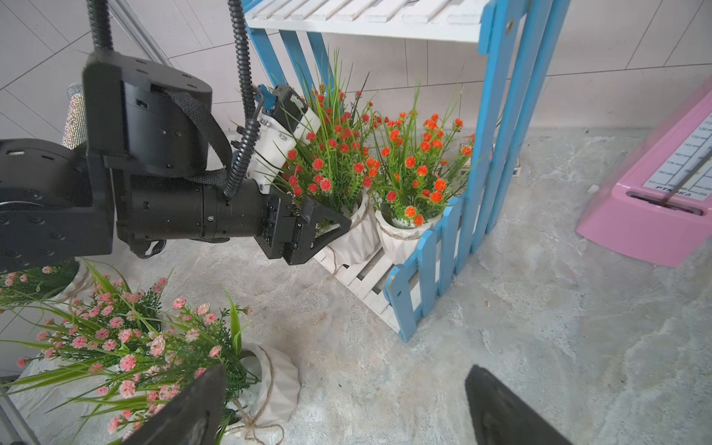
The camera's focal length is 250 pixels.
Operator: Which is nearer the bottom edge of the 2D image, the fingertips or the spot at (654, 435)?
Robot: The spot at (654, 435).
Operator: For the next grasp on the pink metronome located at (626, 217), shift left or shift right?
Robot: Right.
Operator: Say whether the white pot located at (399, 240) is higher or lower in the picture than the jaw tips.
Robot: Higher.
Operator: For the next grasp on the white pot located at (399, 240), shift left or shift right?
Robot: Right.
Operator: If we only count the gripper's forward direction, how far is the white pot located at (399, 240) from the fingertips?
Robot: 211 millimeters.
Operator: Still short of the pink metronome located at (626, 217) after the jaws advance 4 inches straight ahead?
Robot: Yep.
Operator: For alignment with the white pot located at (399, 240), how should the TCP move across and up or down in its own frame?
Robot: Right 63 millimeters, down 58 millimeters.
